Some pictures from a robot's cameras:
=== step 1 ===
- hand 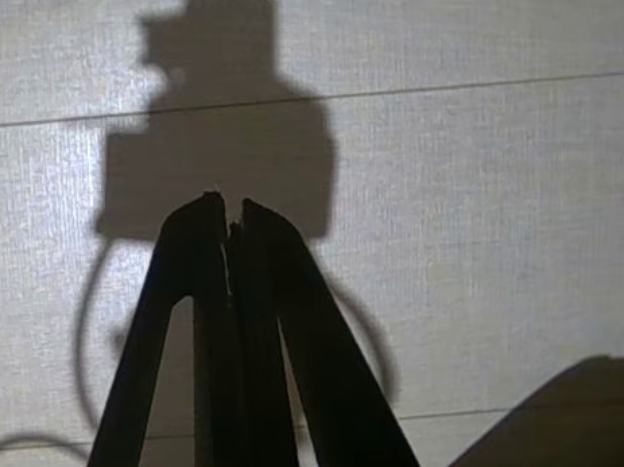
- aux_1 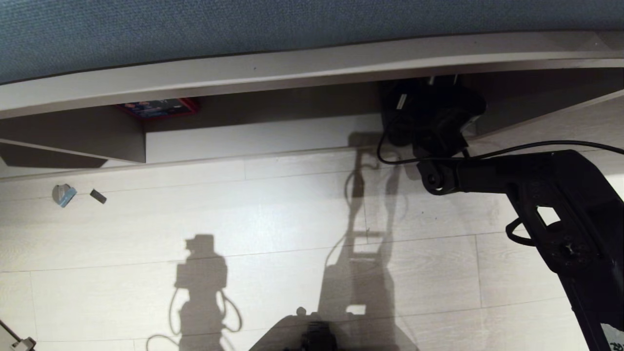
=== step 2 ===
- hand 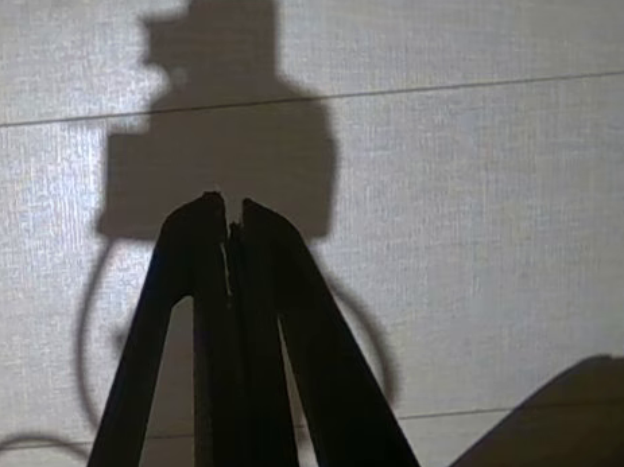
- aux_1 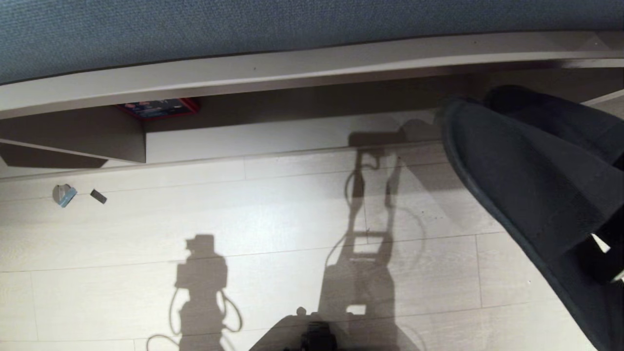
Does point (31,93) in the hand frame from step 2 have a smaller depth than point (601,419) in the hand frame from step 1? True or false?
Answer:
True
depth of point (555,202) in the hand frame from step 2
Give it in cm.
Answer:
About 56.0 cm
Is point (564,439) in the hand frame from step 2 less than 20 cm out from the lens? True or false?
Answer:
False
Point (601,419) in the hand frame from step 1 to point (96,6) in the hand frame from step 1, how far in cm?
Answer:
About 40.0 cm
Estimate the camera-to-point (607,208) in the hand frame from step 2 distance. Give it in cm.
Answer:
About 56.6 cm
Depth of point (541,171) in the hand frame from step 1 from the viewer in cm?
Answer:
About 55.6 cm
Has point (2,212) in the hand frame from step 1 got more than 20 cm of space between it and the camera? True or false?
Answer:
True
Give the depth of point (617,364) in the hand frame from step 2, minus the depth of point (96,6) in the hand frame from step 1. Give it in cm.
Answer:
7.9 cm
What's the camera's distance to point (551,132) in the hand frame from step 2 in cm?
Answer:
About 55.5 cm
